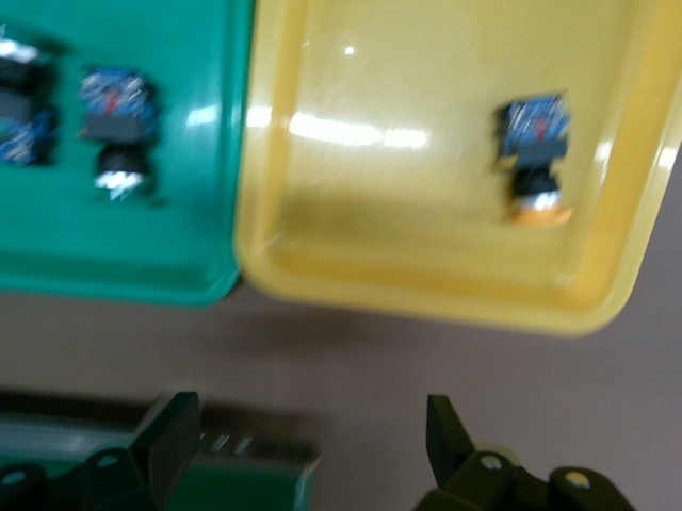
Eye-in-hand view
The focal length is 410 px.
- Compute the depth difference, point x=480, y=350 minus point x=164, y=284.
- It's 0.041 meters farther away.
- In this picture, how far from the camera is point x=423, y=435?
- Point x=423, y=435 sits about 0.324 meters away.
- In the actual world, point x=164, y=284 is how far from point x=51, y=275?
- Straight line: 0.072 meters.
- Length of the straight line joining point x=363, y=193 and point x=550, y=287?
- Straight line: 0.153 meters.
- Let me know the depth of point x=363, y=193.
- 0.280 meters from the camera.
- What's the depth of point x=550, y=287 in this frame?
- About 0.299 meters.
